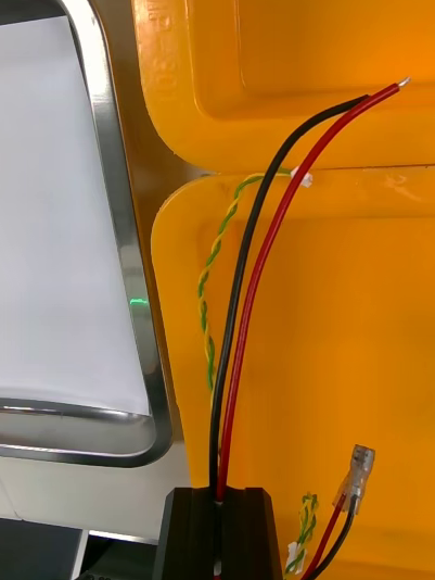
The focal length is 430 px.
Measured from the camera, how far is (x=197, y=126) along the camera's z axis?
12.8 cm

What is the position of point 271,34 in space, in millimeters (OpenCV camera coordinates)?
(22, -103, 171)

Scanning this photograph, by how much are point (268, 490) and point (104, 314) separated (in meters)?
0.159

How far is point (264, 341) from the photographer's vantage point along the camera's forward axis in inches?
9.18

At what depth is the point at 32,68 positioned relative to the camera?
0.625ft

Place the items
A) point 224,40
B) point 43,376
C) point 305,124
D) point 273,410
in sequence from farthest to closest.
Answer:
point 43,376 > point 273,410 > point 224,40 > point 305,124

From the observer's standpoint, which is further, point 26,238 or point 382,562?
point 382,562

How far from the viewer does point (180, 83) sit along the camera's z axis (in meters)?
0.124

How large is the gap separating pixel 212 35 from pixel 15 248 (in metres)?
0.159

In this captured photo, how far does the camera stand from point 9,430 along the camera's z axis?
0.276 meters

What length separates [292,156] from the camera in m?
0.126

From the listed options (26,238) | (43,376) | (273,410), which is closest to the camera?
(26,238)

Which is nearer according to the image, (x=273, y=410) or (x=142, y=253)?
(x=142, y=253)

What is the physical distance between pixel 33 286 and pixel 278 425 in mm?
165

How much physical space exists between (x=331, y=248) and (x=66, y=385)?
18.5 centimetres

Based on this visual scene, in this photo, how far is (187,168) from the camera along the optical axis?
20.2 centimetres

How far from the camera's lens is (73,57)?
0.606 ft

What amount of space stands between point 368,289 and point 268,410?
3.73 inches

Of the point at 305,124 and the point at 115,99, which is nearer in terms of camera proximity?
the point at 305,124

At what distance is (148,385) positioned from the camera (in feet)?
0.751

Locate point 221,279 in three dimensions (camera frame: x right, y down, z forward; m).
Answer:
(0.002, -0.004, 0.181)

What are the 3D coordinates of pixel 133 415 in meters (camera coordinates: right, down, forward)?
(-0.053, 0.079, 0.269)

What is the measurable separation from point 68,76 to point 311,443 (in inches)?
9.23
